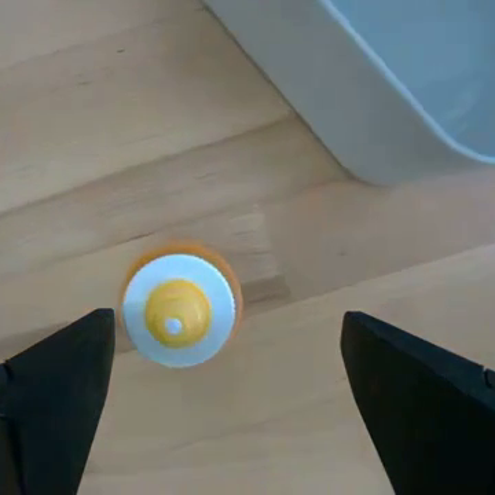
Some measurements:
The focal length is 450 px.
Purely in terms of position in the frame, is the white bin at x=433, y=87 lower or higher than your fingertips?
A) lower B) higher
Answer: B) higher
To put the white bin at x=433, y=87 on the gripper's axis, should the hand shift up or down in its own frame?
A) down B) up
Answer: B) up
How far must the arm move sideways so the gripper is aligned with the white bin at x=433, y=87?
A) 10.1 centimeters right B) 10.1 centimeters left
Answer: A) 10.1 centimeters right
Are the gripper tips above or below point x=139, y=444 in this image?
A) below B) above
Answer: B) above
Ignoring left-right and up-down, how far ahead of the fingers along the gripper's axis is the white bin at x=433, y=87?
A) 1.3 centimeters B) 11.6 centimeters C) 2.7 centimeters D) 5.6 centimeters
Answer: B) 11.6 centimeters
